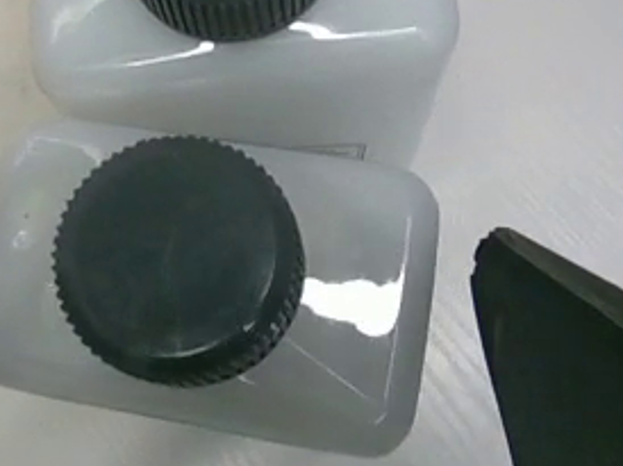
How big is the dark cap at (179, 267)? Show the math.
Physical size ≈ 3.3 cm
Endpoints: (179, 137), (179, 385)
Size in the image = 385 - 137 = 248 px
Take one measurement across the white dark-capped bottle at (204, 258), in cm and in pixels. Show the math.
Physical size ≈ 4.1 cm
Endpoints: (178, 421), (224, 143)
Size in the image = √((224 - 178)² + (421 - 143)²) = 282 px
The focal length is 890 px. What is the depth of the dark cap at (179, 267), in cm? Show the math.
Distance = focal length × physical size / size in the image = 890 × 3.3 / 248 = 11.8 cm
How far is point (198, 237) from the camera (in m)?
0.12
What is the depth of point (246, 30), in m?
0.14
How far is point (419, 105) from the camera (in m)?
0.17
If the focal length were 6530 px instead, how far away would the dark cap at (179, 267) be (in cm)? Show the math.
Distance = focal length × physical size / size in the image = 6530 × 3.3 / 248 = 86.9 cm
